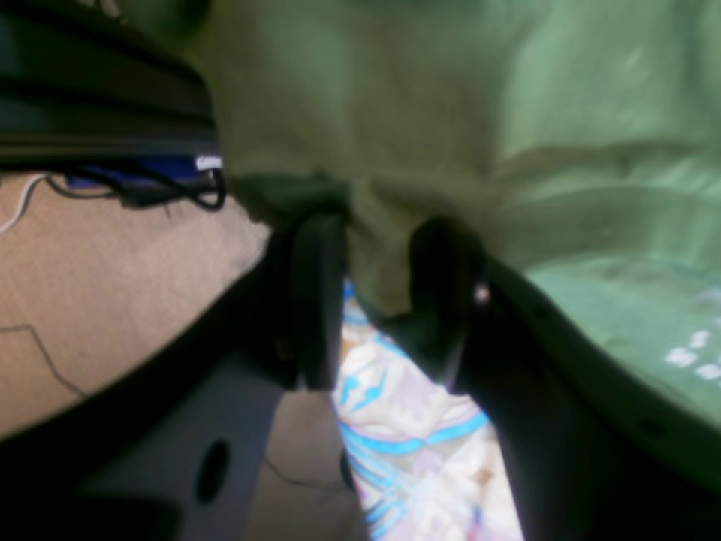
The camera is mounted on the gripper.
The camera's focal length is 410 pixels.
<question>Work out how far point (31,331) is from the camera's viewpoint.
A) 22 centimeters
B) 94 centimeters
C) 46 centimeters
D) 193 centimeters</question>
<answer>B) 94 centimeters</answer>
<question>Work out how far point (135,323) is from the camera's viewpoint.
A) 145 centimeters
B) 93 centimeters
C) 353 centimeters
D) 226 centimeters</question>
<answer>B) 93 centimeters</answer>
<question>Work out how far point (200,229) is from the camera's viewpoint.
A) 47 centimeters
B) 14 centimeters
C) 87 centimeters
D) 25 centimeters</question>
<answer>C) 87 centimeters</answer>
<question>Work out how far point (195,304) is from the camera's viewpoint.
A) 25 centimeters
B) 91 centimeters
C) 174 centimeters
D) 48 centimeters</question>
<answer>B) 91 centimeters</answer>
<question>Work out how far point (41,214) is from the camera's viewpoint.
A) 87 centimeters
B) 143 centimeters</question>
<answer>A) 87 centimeters</answer>
